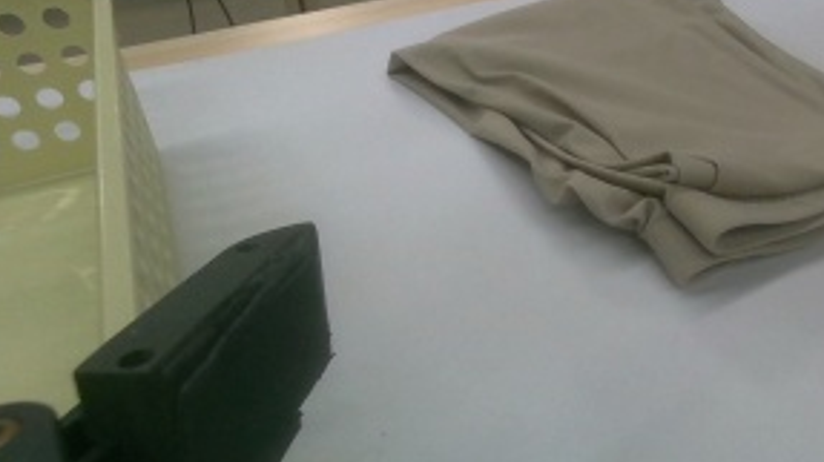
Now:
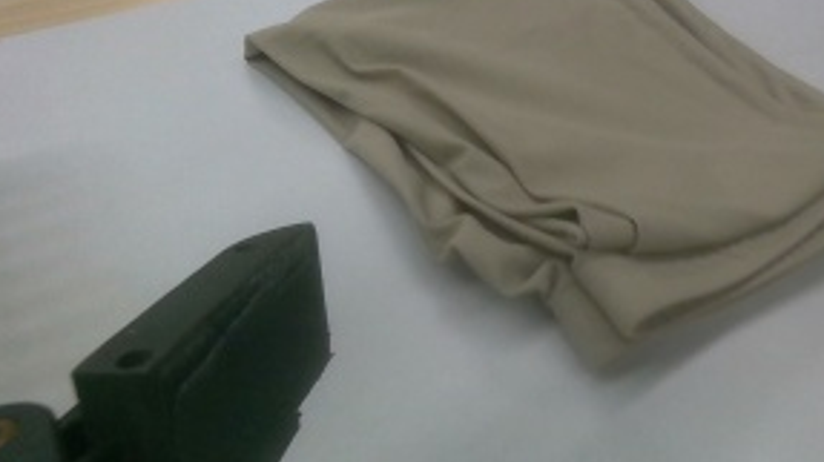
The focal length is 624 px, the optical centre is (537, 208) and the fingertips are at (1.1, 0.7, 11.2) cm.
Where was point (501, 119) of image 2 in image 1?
[601, 106]
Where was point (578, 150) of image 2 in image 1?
[665, 130]
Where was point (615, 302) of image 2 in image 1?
[700, 223]
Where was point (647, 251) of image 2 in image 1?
[725, 192]
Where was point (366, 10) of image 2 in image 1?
[486, 35]
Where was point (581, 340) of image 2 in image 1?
[671, 261]
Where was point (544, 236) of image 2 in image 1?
[641, 179]
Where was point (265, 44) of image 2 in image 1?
[408, 57]
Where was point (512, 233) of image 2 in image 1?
[614, 180]
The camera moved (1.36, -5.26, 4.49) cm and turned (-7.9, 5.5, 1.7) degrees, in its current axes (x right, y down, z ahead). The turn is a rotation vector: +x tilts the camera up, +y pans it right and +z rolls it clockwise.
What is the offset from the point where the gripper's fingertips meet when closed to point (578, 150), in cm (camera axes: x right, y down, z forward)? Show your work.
In image 1: (665, 130)
Lens distortion: small
With the camera's turn undone = (665, 130) rotated by (7.9, -5.5, -1.7) degrees = (602, 39)
Parallax in y = 39 - 150 = -111 px
Pixels from centre = 39 - 208 = -169 px
Depth = (focal length · move down - pixels from centre · move ahead) / parallax = (624 · (-5.26) - (-169) · 4.49) / (-111) = (-3282.24 - (-758.81)) / (-111) = -2523.43 / (-111) = 22.7 cm
Right of the camera = (x - centre x) · depth / focal length = (578 - 537) · 22.7 / 624 = 1.5 cm
Down from the camera = (y - centre y) · depth / focal length = (150 - 208) · 22.7 / 624 = -2.1 cm
Offset = (right, down, depth) - fingertips = (1.5, -2.1, 22.7) - (1.1, 0.7, 11.2) = (0.4, -2.8, 11.5) cm
Is that point where the fingertips would close? no
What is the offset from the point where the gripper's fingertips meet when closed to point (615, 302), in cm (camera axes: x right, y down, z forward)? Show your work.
In image 1: (700, 223)
Lens distortion: small
With the camera's turn undone = (700, 223) rotated by (7.9, -5.5, -1.7) degrees = (637, 133)
Parallax in y = 133 - 302 = -169 px
Pixels from centre = 133 - 208 = -75 px
Depth = (focal length · move down - pixels from centre · move ahead) / parallax = (624 · (-5.26) - (-75) · 4.49) / (-169) = (-3282.24 - (-336.75)) / (-169) = -2945.49 / (-169) = 17.4 cm
Right of the camera = (x - centre x) · depth / focal length = (615 - 537) · 17.4 / 624 = 2.2 cm
Down from the camera = (y - centre y) · depth / focal length = (302 - 208) · 17.4 / 624 = 2.6 cm
Offset = (right, down, depth) - fingertips = (2.2, 2.6, 17.4) - (1.1, 0.7, 11.2) = (1.1, 1.9, 6.2) cm
Is that point where the fingertips would close? no
